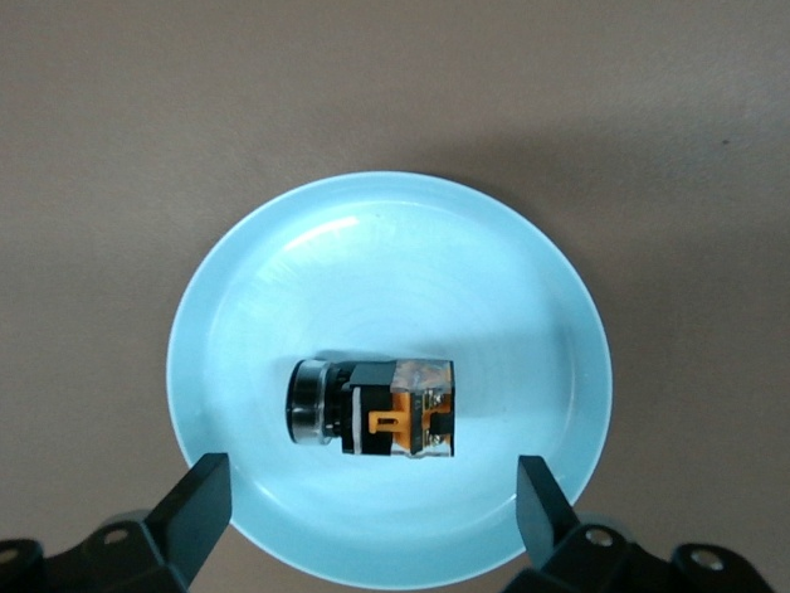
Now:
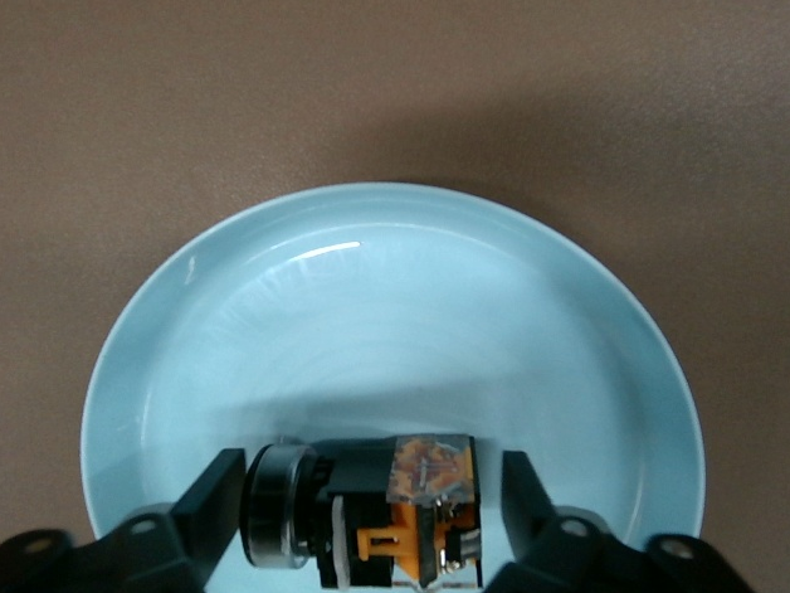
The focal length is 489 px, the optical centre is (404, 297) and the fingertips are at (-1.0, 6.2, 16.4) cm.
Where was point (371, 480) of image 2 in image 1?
[380, 377]
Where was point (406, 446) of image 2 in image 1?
[404, 365]
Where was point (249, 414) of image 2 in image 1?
[288, 340]
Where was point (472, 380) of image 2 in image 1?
[455, 322]
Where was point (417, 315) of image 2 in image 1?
[416, 270]
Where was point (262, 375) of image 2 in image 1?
[299, 311]
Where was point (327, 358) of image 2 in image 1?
[349, 299]
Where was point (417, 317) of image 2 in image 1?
[416, 272]
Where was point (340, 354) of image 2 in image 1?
[358, 297]
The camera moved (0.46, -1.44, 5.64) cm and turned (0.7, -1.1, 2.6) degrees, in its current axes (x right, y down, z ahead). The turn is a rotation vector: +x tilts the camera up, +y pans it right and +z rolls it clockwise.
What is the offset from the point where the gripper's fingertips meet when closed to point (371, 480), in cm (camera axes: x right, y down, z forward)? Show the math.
Match in image 1: (380, 377)
Lens distortion: small
With the camera's turn undone = (380, 377) rotated by (-0.7, 1.1, -2.6) degrees = (393, 384)
Disparity in y = 384 - 480 = -96 px
Pixels from centre = 384 - 297 = 87 px
Depth = (focal length * move down - pixels from centre * move ahead) / disparity = (489 * (-1.44) - 87 * 5.64) / (-96) = (-704.16 - 490.68) / (-96) = -1194.84 / (-96) = 12.4 cm
Right of the camera = (x - centre x) * depth / focal length = (371 - 404) * 12.4 / 489 = -0.8 cm
Down from the camera = (y - centre y) * depth / focal length = (480 - 297) * 12.4 / 489 = 4.6 cm
From the fingertips = (right, down, depth) - fingertips = (-0.8, 4.6, 12.4) - (-1.0, 6.2, 16.4) = (0.2, -1.6, -4.0) cm
Would closing now pinch that exact spot? no
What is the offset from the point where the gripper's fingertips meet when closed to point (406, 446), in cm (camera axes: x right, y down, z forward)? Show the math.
Match in image 1: (404, 365)
Lens distortion: small
With the camera's turn undone = (404, 365) rotated by (-0.7, 1.1, -2.6) degrees = (417, 371)
Disparity in y = 371 - 446 = -75 px
Pixels from centre = 371 - 297 = 74 px
Depth = (focal length * move down - pixels from centre * move ahead) / disparity = (489 * (-1.44) - 74 * 5.64) / (-75) = (-704.16 - 417.36) / (-75) = -1121.52 / (-75) = 15.0 cm
Right of the camera = (x - centre x) * depth / focal length = (406 - 404) * 15.0 / 489 = 0.1 cm
Down from the camera = (y - centre y) * depth / focal length = (446 - 297) * 15.0 / 489 = 4.6 cm
From the fingertips = (right, down, depth) - fingertips = (0.1, 4.6, 15.0) - (-1.0, 6.2, 16.4) = (1.1, -1.6, -1.4) cm
Would closing now pinch that exact spot? maybe
